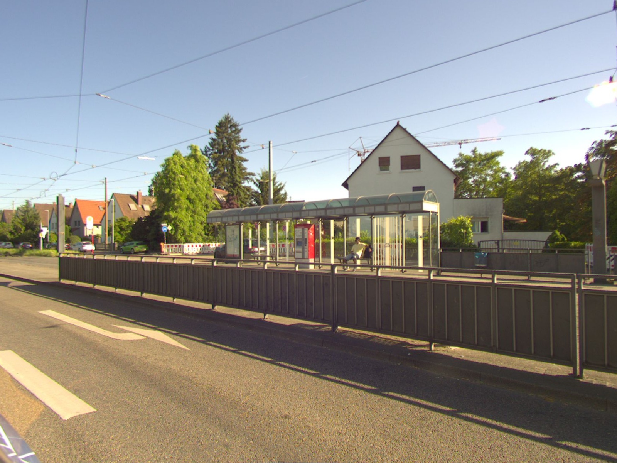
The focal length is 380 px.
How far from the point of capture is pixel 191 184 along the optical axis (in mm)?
45274

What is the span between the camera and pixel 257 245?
799 inches

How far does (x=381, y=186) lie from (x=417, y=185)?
10.0 ft

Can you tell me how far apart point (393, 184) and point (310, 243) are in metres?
19.6

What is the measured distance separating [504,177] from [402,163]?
25955mm

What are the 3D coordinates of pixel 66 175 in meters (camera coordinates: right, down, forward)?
(-13.69, -3.06, 21.48)

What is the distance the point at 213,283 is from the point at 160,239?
143 feet

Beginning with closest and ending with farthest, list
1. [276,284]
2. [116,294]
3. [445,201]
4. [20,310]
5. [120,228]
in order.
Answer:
[276,284] < [20,310] < [116,294] < [445,201] < [120,228]

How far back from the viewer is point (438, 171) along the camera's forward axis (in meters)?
34.0

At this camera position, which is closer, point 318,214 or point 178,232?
point 318,214

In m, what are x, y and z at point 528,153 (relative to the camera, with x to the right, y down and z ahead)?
(23.98, -8.32, 42.58)

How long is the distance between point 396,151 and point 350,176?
15.3 ft

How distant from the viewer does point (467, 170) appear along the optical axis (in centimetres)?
5456

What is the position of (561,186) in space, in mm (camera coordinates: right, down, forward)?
(25606, -4439, 39549)

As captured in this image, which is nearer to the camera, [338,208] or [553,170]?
[338,208]

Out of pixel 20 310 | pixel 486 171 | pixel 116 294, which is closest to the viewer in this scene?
pixel 20 310

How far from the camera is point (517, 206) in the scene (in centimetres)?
3957

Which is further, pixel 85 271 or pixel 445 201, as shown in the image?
pixel 445 201

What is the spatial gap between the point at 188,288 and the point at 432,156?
30.5m

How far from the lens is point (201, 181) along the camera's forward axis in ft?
155

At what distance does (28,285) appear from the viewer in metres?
13.1

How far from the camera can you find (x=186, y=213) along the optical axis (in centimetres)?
4433

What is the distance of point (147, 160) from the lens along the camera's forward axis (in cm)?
3482
